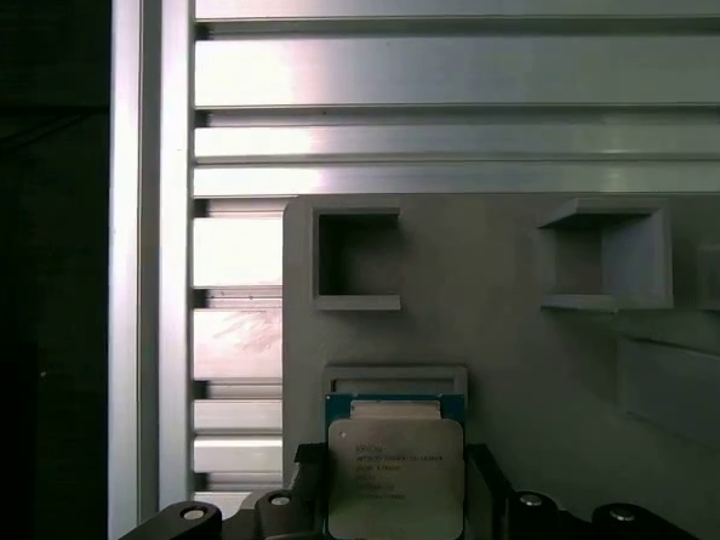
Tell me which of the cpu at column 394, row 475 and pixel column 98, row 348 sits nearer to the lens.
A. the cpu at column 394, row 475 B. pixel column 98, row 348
A
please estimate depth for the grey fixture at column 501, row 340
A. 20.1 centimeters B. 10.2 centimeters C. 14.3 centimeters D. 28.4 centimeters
A
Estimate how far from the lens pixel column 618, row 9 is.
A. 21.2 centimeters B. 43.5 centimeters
A
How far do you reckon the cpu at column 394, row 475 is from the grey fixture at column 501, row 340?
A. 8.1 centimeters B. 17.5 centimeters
A
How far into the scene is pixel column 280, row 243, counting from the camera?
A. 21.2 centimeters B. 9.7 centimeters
A
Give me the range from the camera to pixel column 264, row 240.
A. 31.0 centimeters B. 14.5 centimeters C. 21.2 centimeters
C
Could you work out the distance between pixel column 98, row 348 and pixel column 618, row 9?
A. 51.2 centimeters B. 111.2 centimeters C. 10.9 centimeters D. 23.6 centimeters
B
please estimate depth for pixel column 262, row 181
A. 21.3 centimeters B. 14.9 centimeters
A
